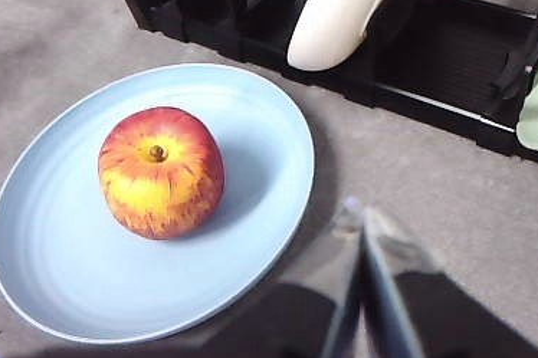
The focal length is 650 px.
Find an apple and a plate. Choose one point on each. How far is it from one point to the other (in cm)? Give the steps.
Apple: at (161, 173), depth ≈ 35.3 cm
Plate: at (65, 258), depth ≈ 39.1 cm
Gap across the image ≈ 8.9 cm
Depth gap = 39.1 − 35.3 = 3.8 cm
Distance = √(gap across the image² + depth gap²) = √(8.9² + 3.8²) = 9.7 cm
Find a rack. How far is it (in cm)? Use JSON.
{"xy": [453, 63], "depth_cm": 46.2}
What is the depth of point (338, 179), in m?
0.417
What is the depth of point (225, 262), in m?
0.378
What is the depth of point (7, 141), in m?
0.469
